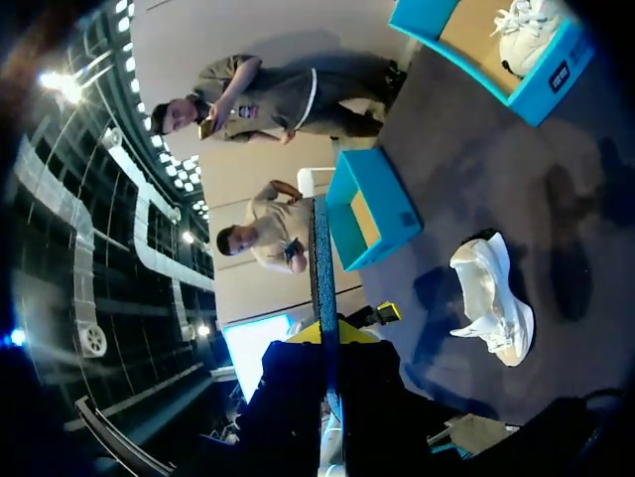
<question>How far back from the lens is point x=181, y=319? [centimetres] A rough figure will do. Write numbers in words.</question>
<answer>four hundred thirty centimetres</answer>
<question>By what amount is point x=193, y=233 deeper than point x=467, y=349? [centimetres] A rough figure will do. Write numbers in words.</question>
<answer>four hundred eighty-two centimetres</answer>
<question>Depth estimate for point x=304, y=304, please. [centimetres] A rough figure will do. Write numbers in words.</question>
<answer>two hundred one centimetres</answer>
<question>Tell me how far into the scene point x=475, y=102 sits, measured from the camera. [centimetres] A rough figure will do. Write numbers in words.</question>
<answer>twenty-seven centimetres</answer>
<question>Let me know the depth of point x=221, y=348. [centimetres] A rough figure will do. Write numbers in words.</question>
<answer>five hundred twenty-eight centimetres</answer>
